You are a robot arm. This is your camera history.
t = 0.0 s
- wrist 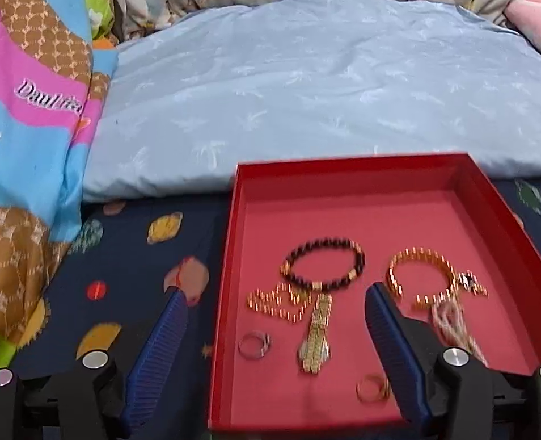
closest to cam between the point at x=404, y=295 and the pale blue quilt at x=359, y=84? The point at x=404, y=295
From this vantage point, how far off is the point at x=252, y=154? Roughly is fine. Approx. 36 centimeters
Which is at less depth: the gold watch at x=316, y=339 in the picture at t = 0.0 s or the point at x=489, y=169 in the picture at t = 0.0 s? The gold watch at x=316, y=339 in the picture at t = 0.0 s
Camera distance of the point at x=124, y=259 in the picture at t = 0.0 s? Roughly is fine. Approx. 32 centimeters
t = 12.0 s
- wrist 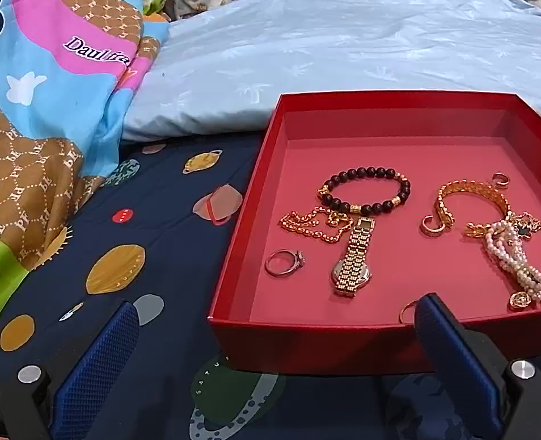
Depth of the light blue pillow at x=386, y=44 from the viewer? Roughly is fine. Approx. 45 centimeters
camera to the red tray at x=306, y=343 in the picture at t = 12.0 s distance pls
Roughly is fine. Approx. 14 centimeters
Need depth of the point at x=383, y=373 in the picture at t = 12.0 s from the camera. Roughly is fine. Approx. 15 centimeters
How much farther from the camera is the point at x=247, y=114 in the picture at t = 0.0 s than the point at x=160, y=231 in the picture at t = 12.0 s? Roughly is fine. 17 centimeters
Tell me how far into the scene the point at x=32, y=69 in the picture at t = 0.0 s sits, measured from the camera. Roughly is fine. Approx. 40 centimeters
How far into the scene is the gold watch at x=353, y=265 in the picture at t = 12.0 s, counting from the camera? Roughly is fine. Approx. 20 centimeters
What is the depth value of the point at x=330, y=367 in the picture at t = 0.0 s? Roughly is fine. Approx. 22 centimeters
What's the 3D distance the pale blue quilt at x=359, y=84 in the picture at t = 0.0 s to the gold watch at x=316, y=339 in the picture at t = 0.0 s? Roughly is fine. Approx. 40 centimeters
